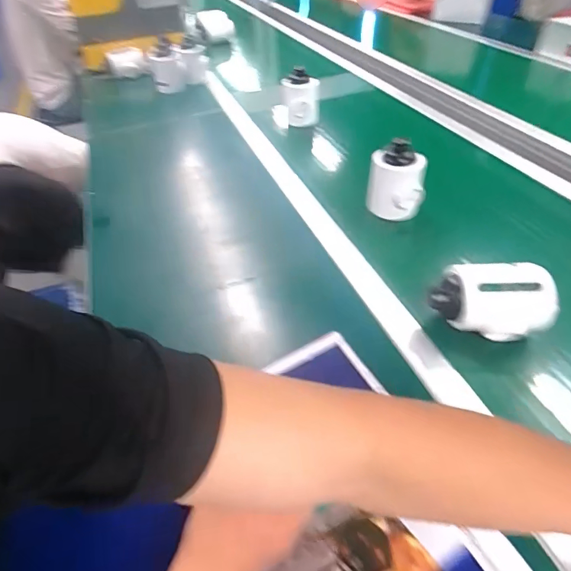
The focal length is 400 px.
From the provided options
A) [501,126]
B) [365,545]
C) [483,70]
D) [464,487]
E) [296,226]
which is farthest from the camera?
[483,70]

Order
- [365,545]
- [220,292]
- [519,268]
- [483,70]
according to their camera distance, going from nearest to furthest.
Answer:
[365,545]
[519,268]
[220,292]
[483,70]

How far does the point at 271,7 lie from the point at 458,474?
2.347 metres

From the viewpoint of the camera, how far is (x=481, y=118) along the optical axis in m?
0.973

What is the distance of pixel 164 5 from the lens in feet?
4.165

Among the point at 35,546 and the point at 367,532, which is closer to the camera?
the point at 35,546

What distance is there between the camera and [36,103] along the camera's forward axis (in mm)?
1776

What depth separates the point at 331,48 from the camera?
150.6 centimetres

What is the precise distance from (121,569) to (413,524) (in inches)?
9.26

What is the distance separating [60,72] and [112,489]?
193.3cm

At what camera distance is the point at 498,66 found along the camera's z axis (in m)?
1.361

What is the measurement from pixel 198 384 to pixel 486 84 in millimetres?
1763

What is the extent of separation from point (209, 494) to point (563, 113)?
155.3 centimetres

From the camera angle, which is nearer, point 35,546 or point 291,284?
point 35,546

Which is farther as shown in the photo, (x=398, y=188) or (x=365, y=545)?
(x=398, y=188)

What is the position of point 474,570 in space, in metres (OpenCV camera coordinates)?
(0.146, 0.219, 0.334)

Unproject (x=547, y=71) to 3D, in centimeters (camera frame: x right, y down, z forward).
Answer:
(77.5, -64.1, 115.5)

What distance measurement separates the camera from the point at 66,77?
5.356 ft

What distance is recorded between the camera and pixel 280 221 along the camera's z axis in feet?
2.176

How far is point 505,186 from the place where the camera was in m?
0.695

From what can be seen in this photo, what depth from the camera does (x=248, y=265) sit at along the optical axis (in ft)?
1.965

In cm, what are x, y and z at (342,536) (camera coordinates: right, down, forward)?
(4.7, 20.6, 35.4)

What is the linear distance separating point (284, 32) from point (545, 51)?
3.581 feet
